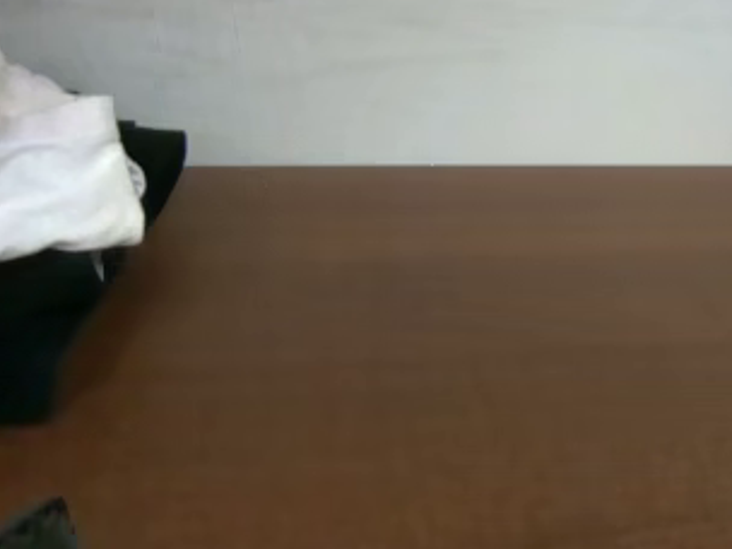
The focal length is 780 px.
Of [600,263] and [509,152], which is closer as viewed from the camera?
[600,263]

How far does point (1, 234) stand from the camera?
355 mm

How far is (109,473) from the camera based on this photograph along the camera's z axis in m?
0.343

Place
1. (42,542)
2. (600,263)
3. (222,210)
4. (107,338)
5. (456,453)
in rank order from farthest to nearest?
(222,210) > (600,263) > (107,338) > (456,453) > (42,542)

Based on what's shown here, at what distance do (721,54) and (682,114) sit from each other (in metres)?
0.056

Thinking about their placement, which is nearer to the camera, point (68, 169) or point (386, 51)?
point (68, 169)

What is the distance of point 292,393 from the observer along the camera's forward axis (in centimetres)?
38.7

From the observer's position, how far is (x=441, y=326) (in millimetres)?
439

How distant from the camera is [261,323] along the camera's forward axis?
1.436ft

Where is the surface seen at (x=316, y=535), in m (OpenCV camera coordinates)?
(-0.018, 0.102, 0.312)

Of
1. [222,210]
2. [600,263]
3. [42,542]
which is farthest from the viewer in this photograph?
[222,210]

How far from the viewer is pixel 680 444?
356mm

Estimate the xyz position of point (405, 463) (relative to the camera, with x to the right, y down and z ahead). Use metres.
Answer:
(0.018, 0.083, 0.346)

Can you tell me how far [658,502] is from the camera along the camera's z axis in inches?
12.80

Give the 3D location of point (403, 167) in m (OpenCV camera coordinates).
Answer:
(0.032, -0.086, 0.626)

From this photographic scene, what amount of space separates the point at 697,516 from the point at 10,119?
1.234ft

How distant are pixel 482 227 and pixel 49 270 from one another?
28.4cm

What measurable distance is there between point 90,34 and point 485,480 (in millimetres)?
420

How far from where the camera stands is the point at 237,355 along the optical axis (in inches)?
16.28

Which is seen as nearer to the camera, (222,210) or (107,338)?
(107,338)

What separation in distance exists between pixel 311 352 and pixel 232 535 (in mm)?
122

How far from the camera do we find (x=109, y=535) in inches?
12.37

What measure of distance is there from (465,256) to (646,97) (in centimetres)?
23.8
